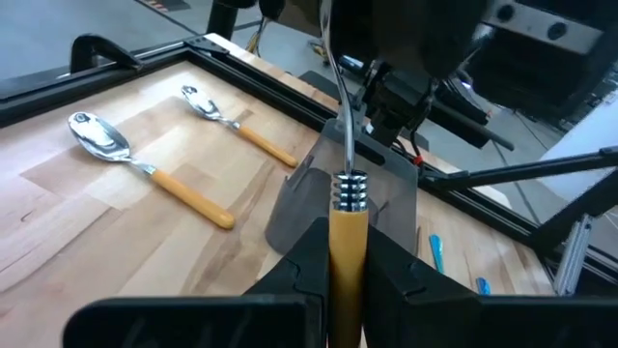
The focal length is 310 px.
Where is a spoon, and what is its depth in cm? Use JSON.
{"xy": [99, 138], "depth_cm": 30.4}
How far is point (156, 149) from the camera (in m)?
0.35
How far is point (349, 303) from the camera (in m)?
0.08
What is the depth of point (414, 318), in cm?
5.1
